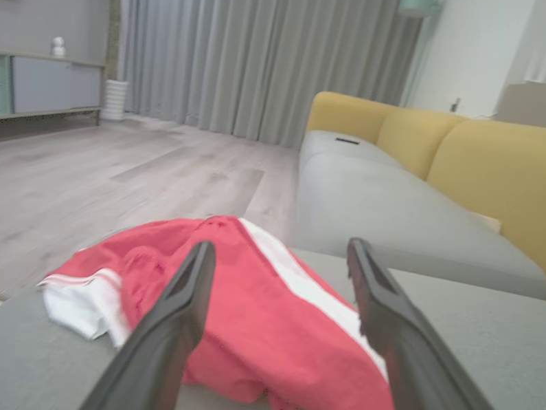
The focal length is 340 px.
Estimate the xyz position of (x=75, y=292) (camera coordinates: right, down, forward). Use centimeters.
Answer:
(-18.6, 8.3, 31.2)

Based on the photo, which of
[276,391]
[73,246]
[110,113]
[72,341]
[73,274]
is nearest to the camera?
[276,391]

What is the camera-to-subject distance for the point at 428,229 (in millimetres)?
813

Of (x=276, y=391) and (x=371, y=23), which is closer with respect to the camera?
(x=276, y=391)

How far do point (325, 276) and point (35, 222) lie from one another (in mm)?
1172

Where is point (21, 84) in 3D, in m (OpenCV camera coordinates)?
(-1.459, -0.702, 1.961)

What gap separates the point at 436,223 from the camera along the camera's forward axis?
861 millimetres

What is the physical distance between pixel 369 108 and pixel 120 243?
9.272ft

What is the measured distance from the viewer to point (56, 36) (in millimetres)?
2687

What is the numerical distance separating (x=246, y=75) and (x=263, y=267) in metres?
3.734

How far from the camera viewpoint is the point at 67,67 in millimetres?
2333

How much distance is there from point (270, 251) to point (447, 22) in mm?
3250

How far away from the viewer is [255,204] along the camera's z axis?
1.815 m

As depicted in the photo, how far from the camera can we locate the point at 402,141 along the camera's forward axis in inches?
87.74

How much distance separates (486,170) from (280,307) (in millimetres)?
1259

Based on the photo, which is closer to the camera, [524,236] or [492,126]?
[524,236]

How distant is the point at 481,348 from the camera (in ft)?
1.171

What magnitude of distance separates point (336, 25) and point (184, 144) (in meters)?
2.078

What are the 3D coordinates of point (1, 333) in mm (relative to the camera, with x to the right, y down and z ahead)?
(-227, 107, 271)

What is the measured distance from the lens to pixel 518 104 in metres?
1.646

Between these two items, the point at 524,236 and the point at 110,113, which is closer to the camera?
the point at 524,236

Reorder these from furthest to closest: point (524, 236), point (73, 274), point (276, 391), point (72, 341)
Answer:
point (524, 236) > point (73, 274) > point (72, 341) > point (276, 391)

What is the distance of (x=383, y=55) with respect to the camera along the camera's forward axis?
360.4 centimetres
